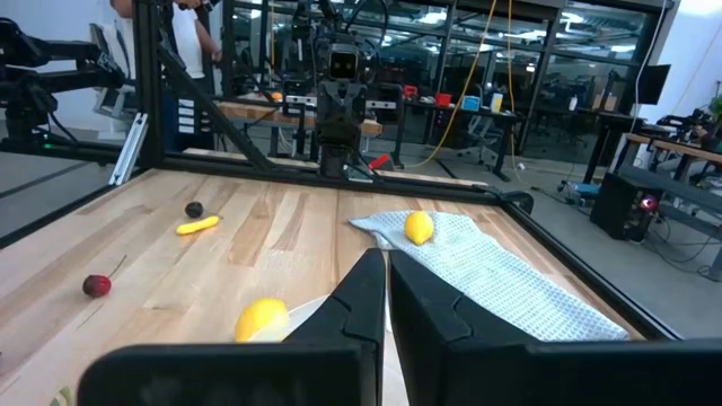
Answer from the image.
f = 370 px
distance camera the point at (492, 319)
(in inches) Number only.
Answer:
2.5
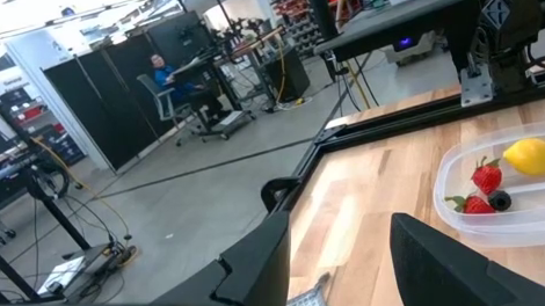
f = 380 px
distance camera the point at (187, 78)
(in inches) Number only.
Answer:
215.2
